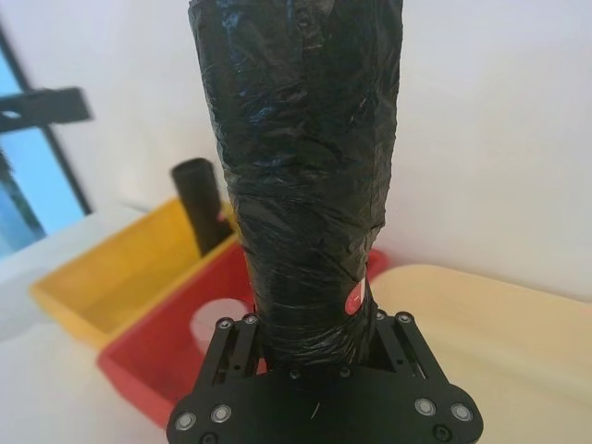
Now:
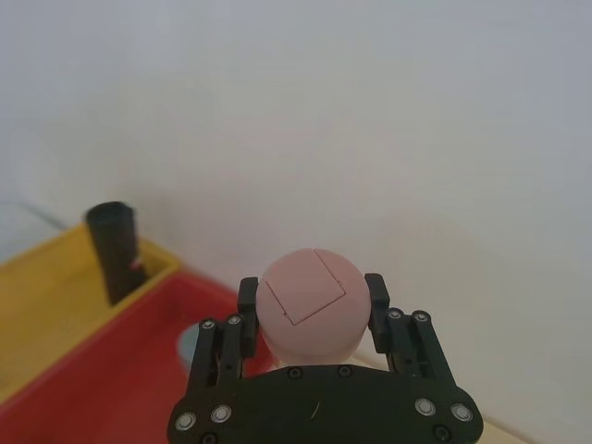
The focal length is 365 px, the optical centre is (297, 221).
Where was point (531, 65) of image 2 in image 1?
out of view
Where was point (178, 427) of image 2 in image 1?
on the gripper
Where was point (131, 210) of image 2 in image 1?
[211, 164]
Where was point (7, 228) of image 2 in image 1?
[114, 222]
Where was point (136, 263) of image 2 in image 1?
[221, 216]
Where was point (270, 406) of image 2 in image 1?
on the gripper
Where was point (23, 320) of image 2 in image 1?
[134, 287]
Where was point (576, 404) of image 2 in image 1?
out of view
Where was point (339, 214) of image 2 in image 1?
[410, 107]
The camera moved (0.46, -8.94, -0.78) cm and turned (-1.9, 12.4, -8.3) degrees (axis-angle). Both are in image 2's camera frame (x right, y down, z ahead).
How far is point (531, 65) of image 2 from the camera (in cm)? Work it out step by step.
Same point in image 1: out of view, so can't triangulate
Depth by eye ~ 19.5 cm
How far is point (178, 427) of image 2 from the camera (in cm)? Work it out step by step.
Same point in image 1: it moves with the camera, so can't triangulate
Depth by eye ~ 10.1 cm
